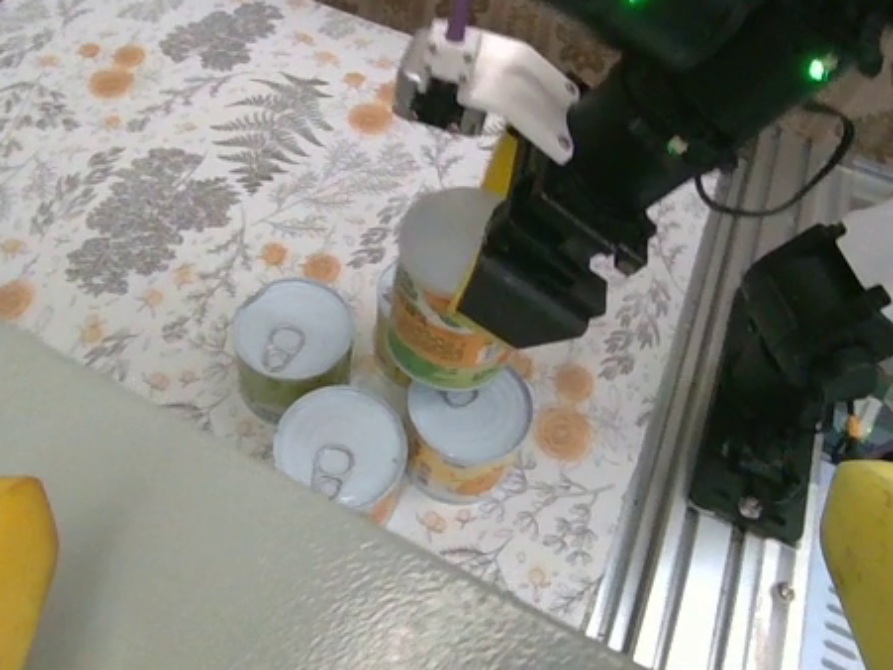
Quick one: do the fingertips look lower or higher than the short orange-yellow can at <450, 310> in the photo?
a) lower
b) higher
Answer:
a
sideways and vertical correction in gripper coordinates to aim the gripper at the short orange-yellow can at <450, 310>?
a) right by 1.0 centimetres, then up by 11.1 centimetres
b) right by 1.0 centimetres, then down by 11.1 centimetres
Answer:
b
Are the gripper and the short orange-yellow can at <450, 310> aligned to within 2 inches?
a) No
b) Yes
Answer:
a
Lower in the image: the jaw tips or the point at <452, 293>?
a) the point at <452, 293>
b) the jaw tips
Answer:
b
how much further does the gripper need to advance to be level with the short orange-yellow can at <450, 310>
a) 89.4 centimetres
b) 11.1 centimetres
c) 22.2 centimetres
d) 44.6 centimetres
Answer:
c
